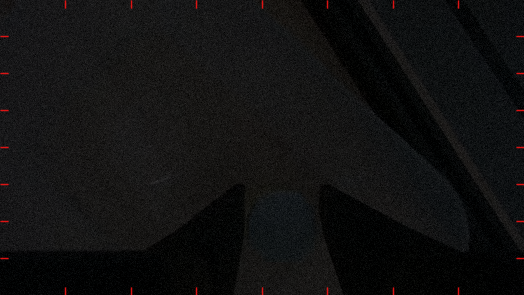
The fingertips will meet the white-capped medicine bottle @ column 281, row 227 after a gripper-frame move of 3 mm left, 3 mm down and 18 mm back.
